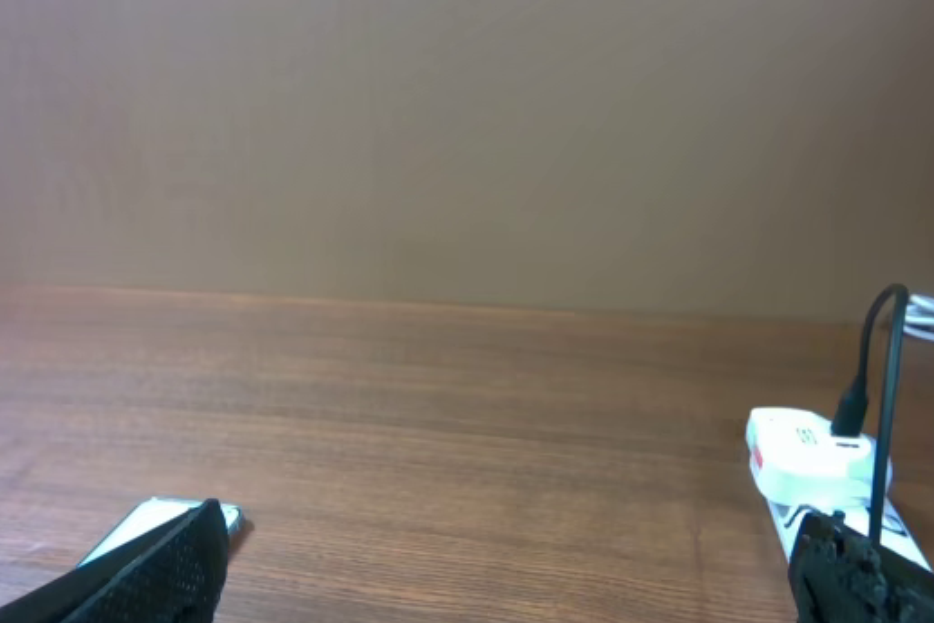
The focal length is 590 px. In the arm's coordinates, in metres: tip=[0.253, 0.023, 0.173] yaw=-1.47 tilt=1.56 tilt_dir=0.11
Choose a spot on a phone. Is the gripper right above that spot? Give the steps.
Phone: at (141, 515)
Spot straight below the gripper: below the image
Gap right in the image ≈ -0.223 m
Gap up in the image ≈ 0.191 m
Image right, in the arm's axes = (cos(yaw), sin(yaw)) = (cos(-1.47), sin(-1.47)) = (0.101, -0.995)
Image up, in the arm's axes = (-sin(yaw), cos(yaw)) = (0.995, 0.101)
Move = gap right · image right + gap up · image up = -0.223 · (0.101, -0.995) + 0.191 · (0.995, 0.101) = (0.168, 0.241) m
Goal = tip + move = (0.253, 0.023) + (0.168, 0.241) = (0.421, 0.264) m
Distance to move = √(0.168² + 0.241²) = 0.294 m
Lined up (within 0.02 m)? 0.294 ≥ 0.02, so no
